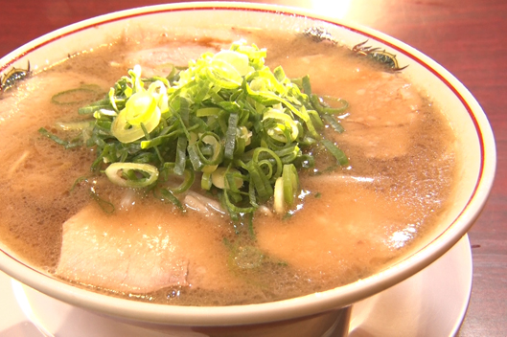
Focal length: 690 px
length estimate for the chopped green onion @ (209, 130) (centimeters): 11.6
